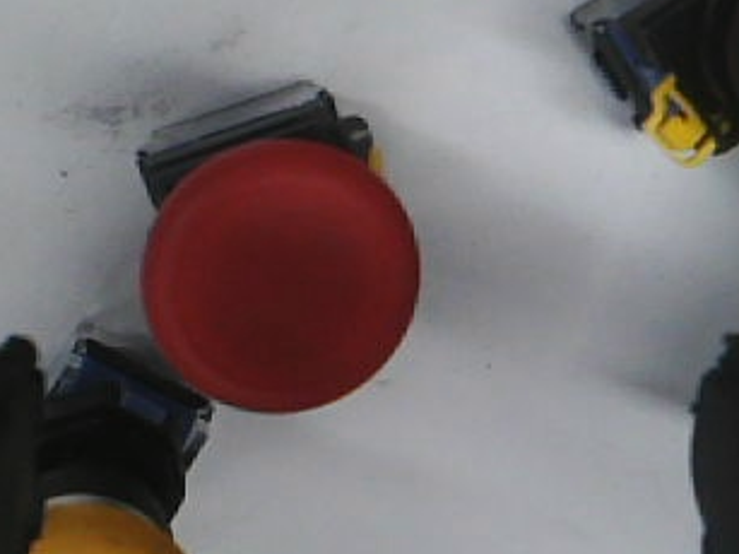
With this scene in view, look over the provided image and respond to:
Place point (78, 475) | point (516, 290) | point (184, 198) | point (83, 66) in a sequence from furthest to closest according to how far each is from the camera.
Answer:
point (516, 290) → point (83, 66) → point (78, 475) → point (184, 198)

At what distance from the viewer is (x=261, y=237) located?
0.521 ft

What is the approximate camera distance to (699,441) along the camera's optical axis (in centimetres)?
12.1

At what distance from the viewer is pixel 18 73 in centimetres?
22.2

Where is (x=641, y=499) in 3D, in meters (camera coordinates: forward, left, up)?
(0.265, -0.059, -0.048)

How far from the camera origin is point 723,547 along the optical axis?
11.5 centimetres

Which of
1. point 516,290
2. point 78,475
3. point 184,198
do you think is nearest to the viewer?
point 184,198

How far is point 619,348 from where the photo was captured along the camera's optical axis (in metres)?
0.26

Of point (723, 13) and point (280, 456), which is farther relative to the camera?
point (280, 456)

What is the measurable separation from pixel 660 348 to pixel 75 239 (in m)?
0.12

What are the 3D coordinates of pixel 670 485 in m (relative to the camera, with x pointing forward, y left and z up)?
(0.265, -0.066, -0.045)

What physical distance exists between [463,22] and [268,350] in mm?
97

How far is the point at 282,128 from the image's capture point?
19.9cm

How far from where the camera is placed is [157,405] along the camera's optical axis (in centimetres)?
21.4

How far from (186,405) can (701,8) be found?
11.7 centimetres

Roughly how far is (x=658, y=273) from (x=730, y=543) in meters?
0.14

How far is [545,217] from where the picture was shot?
24.5cm

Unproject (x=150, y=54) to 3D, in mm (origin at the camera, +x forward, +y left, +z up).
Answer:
(225, 42, 43)

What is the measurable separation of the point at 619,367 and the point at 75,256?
116mm

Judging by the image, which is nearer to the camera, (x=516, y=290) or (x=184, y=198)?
(x=184, y=198)

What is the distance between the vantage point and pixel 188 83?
0.23m

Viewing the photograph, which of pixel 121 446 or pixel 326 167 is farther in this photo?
pixel 121 446
